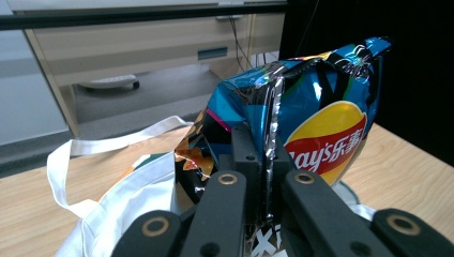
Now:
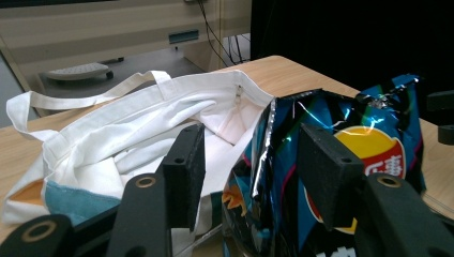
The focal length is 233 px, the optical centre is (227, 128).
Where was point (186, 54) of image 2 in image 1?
[212, 67]
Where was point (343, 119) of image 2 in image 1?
moved
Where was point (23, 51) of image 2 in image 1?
[59, 64]
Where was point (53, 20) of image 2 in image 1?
[89, 35]
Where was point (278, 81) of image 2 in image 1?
hidden
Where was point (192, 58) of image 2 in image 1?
[217, 71]
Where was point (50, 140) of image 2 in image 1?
[89, 215]
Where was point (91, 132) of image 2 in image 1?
[130, 197]
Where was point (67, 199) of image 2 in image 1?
out of view
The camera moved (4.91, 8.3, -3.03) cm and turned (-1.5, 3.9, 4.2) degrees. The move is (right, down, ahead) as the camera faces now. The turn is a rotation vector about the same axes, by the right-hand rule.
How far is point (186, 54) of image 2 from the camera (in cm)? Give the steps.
Same point in image 1: (212, 67)
Lens distortion: small
With the camera's turn undone = (212, 67) rotated by (1.5, -3.9, -4.2) degrees = (191, 62)
Parallax in y = 62 - 54 = 8 px, too small to triangulate
Depth: about 216.1 cm
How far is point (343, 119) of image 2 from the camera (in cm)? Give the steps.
Same point in image 1: it moved, so can't triangulate
Depth: about 12.5 cm
